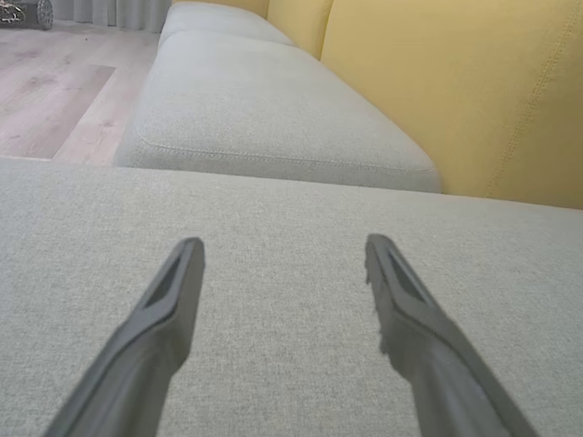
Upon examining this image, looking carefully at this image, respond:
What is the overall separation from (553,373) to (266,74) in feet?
2.728

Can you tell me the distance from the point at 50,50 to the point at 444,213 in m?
2.566

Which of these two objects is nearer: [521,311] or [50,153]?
[521,311]

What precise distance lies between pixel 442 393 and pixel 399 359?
18 mm

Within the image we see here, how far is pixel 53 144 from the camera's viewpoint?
126.7 cm

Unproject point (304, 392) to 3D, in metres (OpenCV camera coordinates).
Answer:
(0.007, 0.098, 0.234)

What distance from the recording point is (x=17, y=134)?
4.210 feet

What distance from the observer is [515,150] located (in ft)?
2.215

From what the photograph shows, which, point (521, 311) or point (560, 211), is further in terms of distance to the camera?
point (560, 211)

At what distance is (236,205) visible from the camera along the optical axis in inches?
15.82

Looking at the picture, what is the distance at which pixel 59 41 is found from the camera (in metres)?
2.462

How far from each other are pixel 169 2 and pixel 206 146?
3.210 metres

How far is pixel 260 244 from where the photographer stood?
1.132 ft

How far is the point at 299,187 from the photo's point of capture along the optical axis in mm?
474

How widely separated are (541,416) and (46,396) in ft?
0.922

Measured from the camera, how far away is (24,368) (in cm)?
21.5

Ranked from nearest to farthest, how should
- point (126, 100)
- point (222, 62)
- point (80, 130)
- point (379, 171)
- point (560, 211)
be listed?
1. point (560, 211)
2. point (379, 171)
3. point (222, 62)
4. point (80, 130)
5. point (126, 100)

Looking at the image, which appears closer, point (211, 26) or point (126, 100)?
point (211, 26)

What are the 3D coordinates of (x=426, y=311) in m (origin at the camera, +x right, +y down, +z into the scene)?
(0.026, 0.018, 0.079)

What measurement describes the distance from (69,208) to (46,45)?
2582mm

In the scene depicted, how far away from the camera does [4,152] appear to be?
1.174 m

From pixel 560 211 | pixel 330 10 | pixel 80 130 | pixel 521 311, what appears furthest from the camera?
pixel 330 10

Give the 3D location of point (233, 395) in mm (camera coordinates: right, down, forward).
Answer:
(-31, 96, 224)
